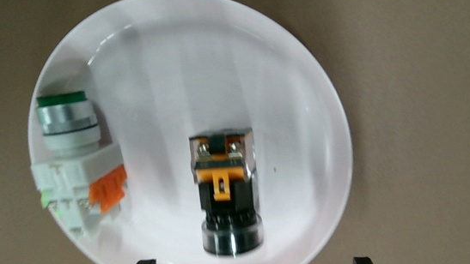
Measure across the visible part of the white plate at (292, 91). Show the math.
Real span: about 18.2 cm
Opposite edges: (35, 87), (345, 204)
Span in pixels = sqrt((345 - 35)^2 + (204 - 87)^2) = 331 px
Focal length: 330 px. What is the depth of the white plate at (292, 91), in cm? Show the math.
Depth = focal length * real span / span in pixels = 330 * 18.2 / 331 = 18.1 cm
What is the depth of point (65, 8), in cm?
18.4
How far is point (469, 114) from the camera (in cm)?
19.2
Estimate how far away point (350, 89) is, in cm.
19.1
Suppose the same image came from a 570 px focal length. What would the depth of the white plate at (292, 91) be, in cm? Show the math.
Depth = focal length * real span / span in pixels = 570 * 18.2 / 331 = 31.3 cm
